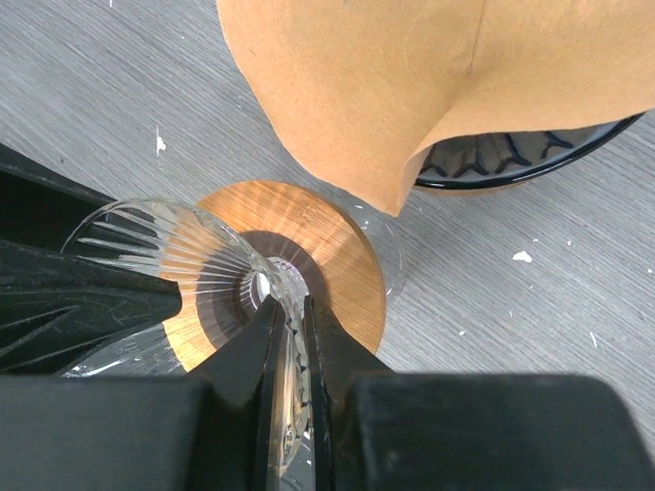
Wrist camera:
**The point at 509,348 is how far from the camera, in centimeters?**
29.3 centimeters

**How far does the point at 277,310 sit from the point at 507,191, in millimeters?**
208 millimeters

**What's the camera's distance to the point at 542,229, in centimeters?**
27.9 centimeters

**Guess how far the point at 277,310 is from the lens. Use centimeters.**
12.5 centimeters

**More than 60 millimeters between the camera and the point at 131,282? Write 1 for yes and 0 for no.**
1

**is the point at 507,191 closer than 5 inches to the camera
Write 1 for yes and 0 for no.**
0

